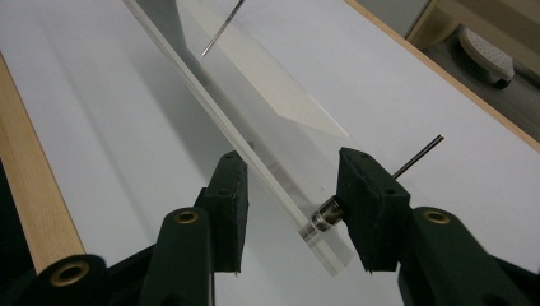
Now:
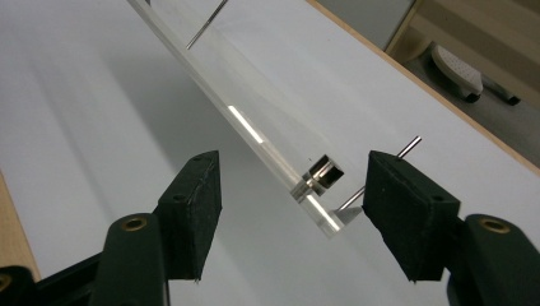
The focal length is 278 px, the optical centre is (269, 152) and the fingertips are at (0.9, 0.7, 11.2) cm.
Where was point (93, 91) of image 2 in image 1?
[120, 88]
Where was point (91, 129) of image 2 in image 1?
[119, 127]
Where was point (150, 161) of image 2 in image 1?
[176, 159]
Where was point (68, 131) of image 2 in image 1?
[98, 129]
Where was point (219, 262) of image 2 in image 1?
[249, 258]
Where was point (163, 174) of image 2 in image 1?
[189, 172]
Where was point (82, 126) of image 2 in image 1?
[110, 124]
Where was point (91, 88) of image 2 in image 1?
[117, 86]
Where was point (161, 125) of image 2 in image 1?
[184, 123]
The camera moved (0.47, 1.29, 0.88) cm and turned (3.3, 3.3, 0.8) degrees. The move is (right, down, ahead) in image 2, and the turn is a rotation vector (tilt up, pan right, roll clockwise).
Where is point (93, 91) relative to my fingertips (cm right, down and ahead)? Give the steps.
In image 1: (120, 88)
Lens distortion: small
With the camera's turn undone = (120, 88) rotated by (-3.3, -3.3, -0.8) degrees = (100, 105)
Shift in y = 105 - 91 = 14 px
Pixels from centre = 105 - 152 = -47 px
Depth = (focal length * move down - pixels from centre * move ahead) / shift = (278 * 1.29 - (-47) * 0.88) / 14 = (358.62 - (-41.36)) / 14 = 399.98 / 14 = 28.6 cm
Right of the camera ~ -18.3 cm
Down from the camera ~ -6.4 cm
From the fingertips = (right, down, depth) - fingertips = (-18.3, -6.4, 28.6) - (0.9, 0.7, 11.2) = (-19.2, -7.1, 17.4) cm
Between the fingers? no
